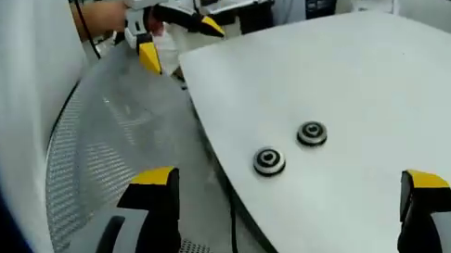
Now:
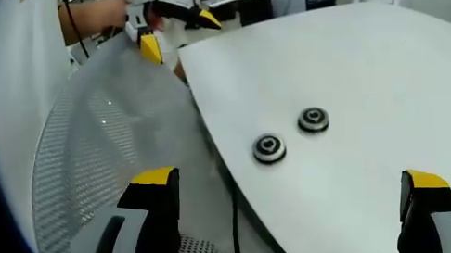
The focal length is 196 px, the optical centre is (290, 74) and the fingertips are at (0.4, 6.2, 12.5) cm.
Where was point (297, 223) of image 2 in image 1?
[296, 234]
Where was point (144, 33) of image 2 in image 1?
[143, 41]
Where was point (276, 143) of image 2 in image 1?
[275, 156]
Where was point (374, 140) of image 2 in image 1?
[372, 152]
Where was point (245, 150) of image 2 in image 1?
[245, 162]
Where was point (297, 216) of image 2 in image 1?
[296, 227]
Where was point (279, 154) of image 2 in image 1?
[278, 167]
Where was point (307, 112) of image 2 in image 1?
[306, 126]
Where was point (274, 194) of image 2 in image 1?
[273, 205]
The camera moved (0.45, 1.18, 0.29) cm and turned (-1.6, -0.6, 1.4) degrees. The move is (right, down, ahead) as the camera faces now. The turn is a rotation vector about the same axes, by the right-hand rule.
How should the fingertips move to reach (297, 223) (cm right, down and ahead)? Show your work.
Same point in image 1: (296, 234)
Lens distortion: too large to triangulate
Depth ~ 15.8 cm
Right of the camera ~ 0.8 cm
Down from the camera ~ 15.2 cm
From the fingertips = (right, down, depth) - fingertips = (0.8, 15.2, 15.8) - (0.4, 6.2, 12.5) = (0.4, 9.0, 3.3) cm
Between the fingers? no
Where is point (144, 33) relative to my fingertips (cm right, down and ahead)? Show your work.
Same point in image 1: (143, 41)
Lens distortion: too large to triangulate
Depth ~ 21.7 cm
Right of the camera ~ -20.6 cm
Down from the camera ~ -5.8 cm
From the fingertips = (right, down, depth) - fingertips = (-20.6, -5.8, 21.7) - (0.4, 6.2, 12.5) = (-21.0, -12.0, 9.2) cm
Between the fingers? no
